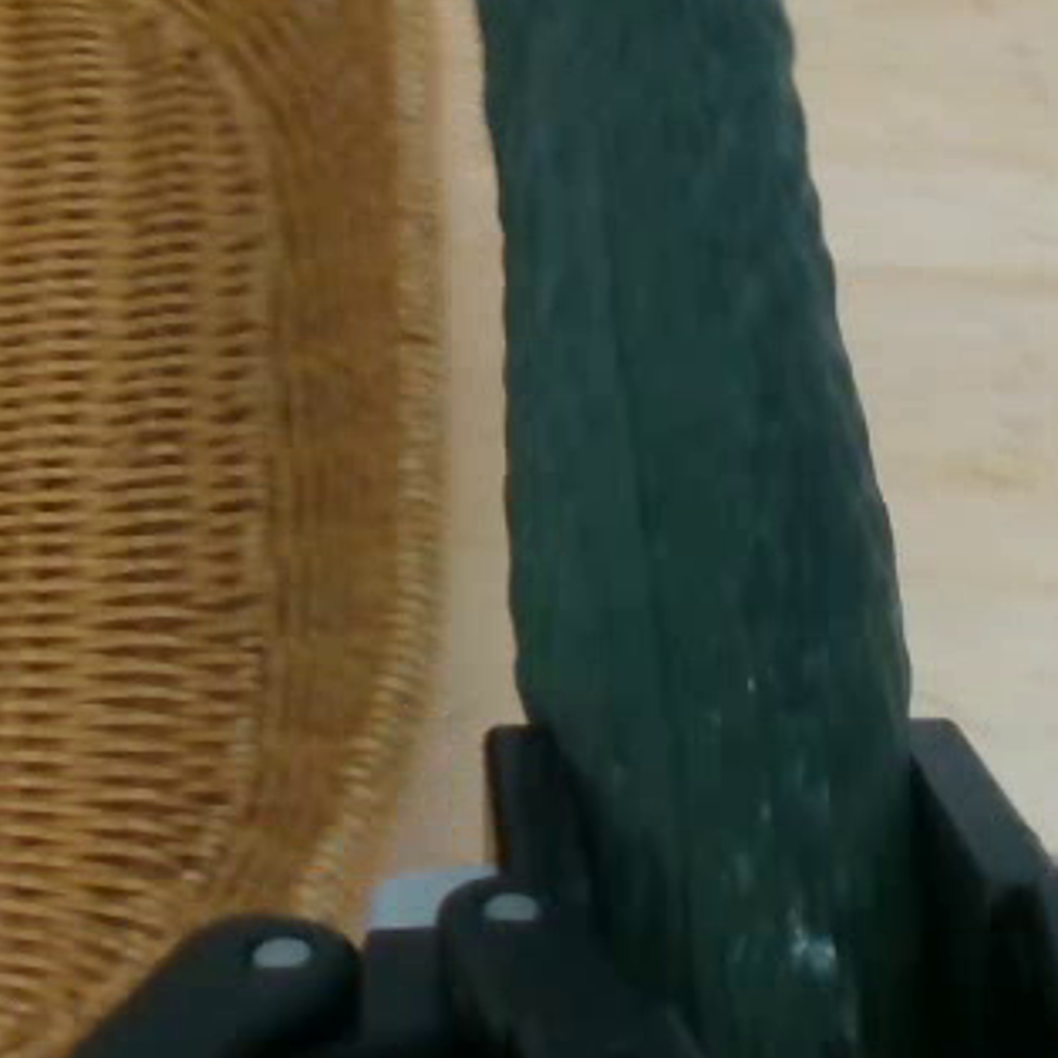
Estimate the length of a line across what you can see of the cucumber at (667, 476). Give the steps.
True size ≈ 3.4 cm
Edge pixels: (510, 493), (872, 455)
Size in pixels = √((872 - 510)² + (493 - 455)²) = 364 px
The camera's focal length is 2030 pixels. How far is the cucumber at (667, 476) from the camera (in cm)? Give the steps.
Distance from the camera = focal length · true size / size in pixels = 2030 · 3.4 / 364 = 19.0 cm
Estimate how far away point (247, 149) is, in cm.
45.3
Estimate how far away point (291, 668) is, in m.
0.403
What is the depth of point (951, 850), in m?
0.161
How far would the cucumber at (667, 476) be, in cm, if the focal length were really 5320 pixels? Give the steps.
Distance from the camera = focal length · true size / size in pixels = 5320 · 3.4 / 364 = 49.7 cm
